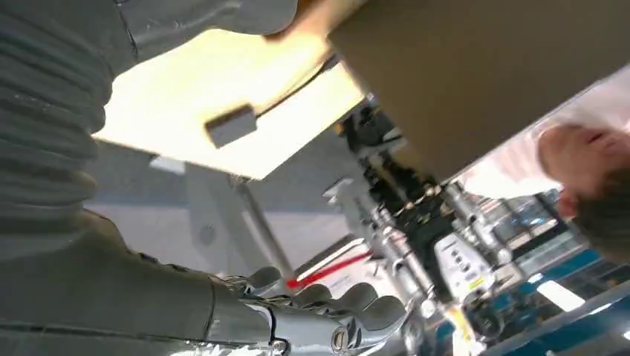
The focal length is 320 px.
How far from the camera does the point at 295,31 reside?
0.367 metres
